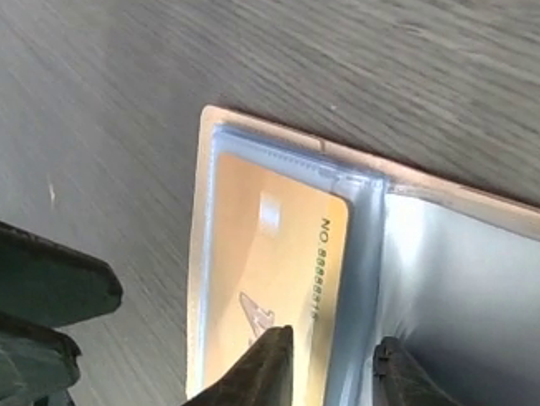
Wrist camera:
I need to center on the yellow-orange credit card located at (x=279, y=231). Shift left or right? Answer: Pretty sure it's left.
